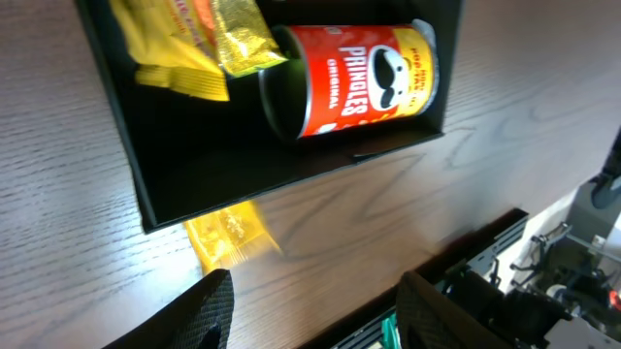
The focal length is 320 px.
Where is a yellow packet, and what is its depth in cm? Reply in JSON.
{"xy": [229, 237], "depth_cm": 26.4}
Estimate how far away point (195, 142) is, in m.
0.214
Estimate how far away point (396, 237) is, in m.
0.397
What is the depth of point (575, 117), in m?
0.536
